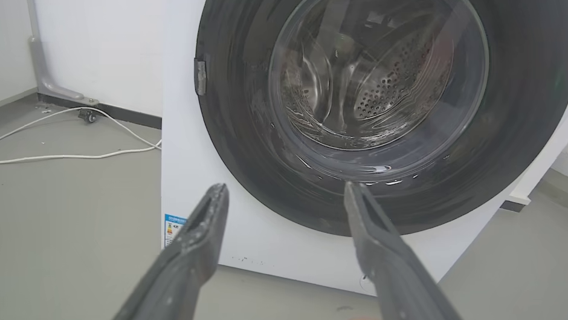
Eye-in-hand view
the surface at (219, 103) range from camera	45.0cm
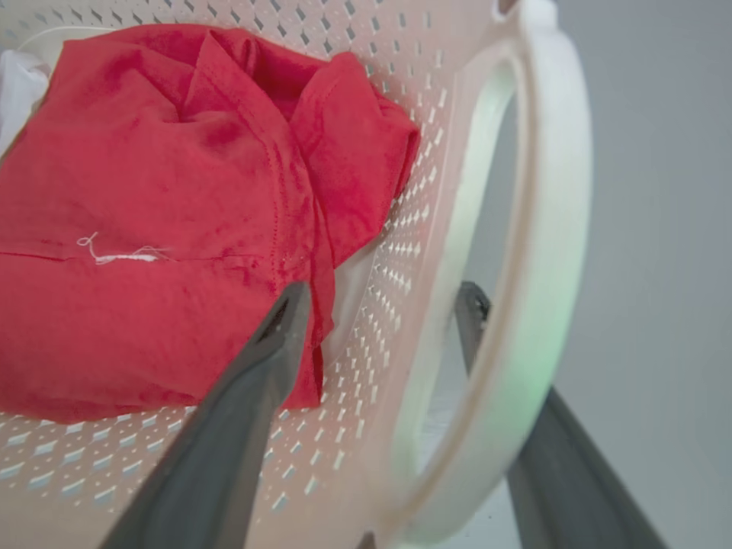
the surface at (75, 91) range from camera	18.8cm
